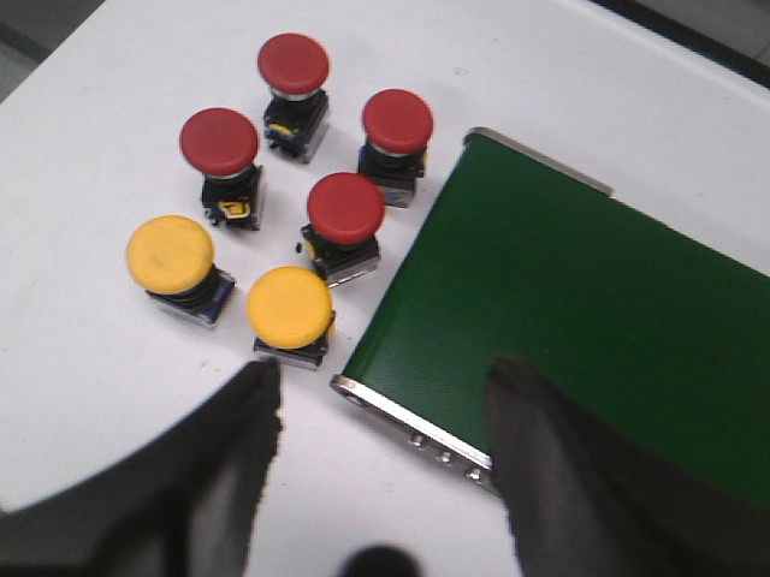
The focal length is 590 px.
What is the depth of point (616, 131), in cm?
40.8
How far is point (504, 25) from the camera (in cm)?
43.3
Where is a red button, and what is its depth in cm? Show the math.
Location: (345, 207)
Endpoints: (308, 208), (384, 208)
Apparent size = 384 - 308 = 76 px
Actual size ≈ 3.7 cm
Depth = focal length × actual size / apparent size = 590 × 3.7 / 76 = 28.7 cm
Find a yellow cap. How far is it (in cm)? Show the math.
Location: (170, 253)
Endpoints: (126, 254), (213, 254)
Apparent size = 213 - 126 = 87 px
Actual size ≈ 3.7 cm
Depth = focal length × actual size / apparent size = 590 × 3.7 / 87 = 25.1 cm
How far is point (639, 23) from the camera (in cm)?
44.8
